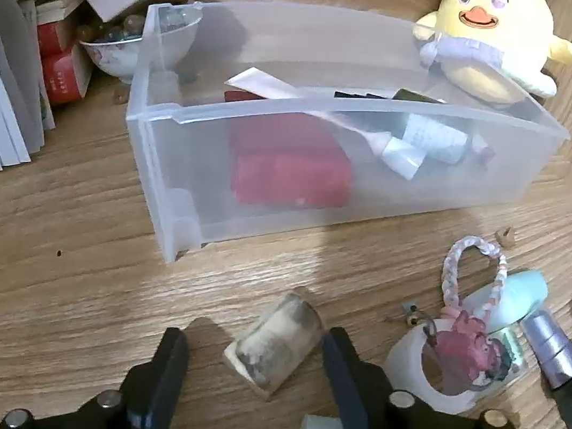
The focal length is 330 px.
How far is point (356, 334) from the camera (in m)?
0.135
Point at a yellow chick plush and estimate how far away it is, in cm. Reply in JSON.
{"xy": [493, 40], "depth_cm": 21.8}
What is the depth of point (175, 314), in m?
0.136
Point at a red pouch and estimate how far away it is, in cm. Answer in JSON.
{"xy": [289, 169], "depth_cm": 12.4}
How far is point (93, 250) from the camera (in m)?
0.151
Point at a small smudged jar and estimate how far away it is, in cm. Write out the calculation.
Pixel: (276, 349)
Edge pixels: (255, 320), (300, 364)
Size in pixels = sqrt((300 - 255)^2 + (364 - 320)^2) = 63 px
Actual size: about 2.5 cm
Depth = focal length * actual size / size in pixels = 330 * 2.5 / 63 = 13.1 cm
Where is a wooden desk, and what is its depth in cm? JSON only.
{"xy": [15, 292], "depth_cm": 13.4}
